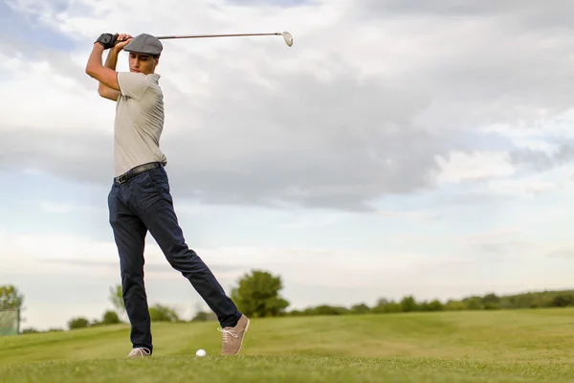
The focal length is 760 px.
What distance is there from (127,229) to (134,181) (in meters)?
0.57

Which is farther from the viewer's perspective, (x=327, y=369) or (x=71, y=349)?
(x=71, y=349)

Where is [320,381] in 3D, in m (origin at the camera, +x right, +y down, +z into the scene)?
(0.22, 1.29, 5.12)

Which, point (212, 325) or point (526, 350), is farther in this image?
point (212, 325)

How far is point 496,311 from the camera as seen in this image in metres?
23.2

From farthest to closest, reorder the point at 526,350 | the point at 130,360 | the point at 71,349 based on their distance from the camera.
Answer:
the point at 71,349 → the point at 526,350 → the point at 130,360

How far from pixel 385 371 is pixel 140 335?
2973mm

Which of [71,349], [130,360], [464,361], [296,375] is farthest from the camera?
[71,349]

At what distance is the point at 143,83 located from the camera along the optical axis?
24.6ft

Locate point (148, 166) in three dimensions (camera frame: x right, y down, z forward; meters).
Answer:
(-1.35, -0.25, 7.37)

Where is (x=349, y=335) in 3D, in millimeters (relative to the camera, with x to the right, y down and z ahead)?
(1671, 3839, 20141)

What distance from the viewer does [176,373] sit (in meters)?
5.36

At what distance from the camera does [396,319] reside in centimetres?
2259

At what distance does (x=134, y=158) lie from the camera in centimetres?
740

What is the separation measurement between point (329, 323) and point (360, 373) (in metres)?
16.6

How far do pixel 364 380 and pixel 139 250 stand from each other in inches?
129

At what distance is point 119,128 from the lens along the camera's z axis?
756cm

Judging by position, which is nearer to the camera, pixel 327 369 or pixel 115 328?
pixel 327 369

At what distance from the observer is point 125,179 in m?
7.40

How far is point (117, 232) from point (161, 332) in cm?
1430

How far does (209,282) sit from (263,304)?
1647 centimetres

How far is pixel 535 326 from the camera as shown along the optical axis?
63.5 ft

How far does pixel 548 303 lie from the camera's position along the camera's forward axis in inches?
984
